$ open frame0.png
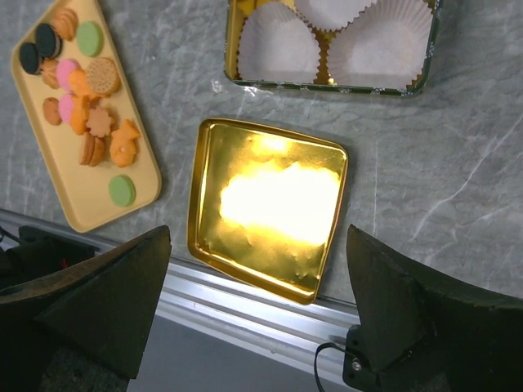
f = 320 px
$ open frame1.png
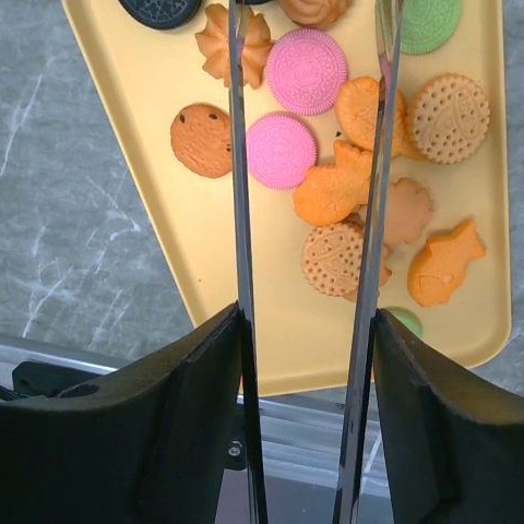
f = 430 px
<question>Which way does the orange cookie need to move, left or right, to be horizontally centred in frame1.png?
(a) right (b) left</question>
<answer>b</answer>
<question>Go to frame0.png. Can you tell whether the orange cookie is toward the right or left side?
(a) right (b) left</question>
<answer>b</answer>
